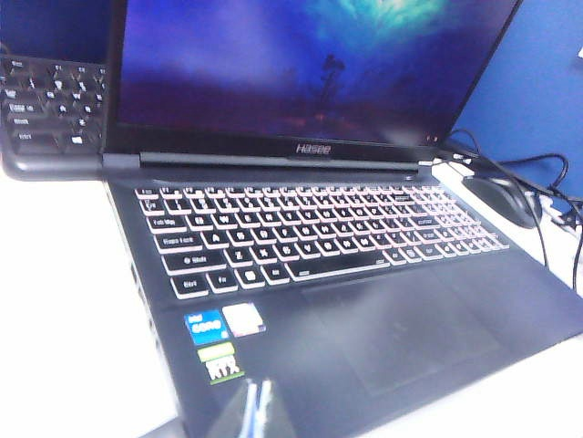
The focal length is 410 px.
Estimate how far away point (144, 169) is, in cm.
31.1
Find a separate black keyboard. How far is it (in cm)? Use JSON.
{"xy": [50, 100], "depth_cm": 33.3}
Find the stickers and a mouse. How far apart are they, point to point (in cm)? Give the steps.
Stickers: pixel (219, 333), depth: about 21.5 cm
Mouse: pixel (498, 195), depth: about 50.5 cm
Gap across the image: about 29.8 cm
Depth gap = 50.5 - 21.5 = 29.0 cm
Distance = sqrt(gap across the image^2 + depth gap^2) = sqrt(29.8^2 + 29.0^2) = 41.6 cm
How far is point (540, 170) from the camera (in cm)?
71.7
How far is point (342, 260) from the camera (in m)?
0.301
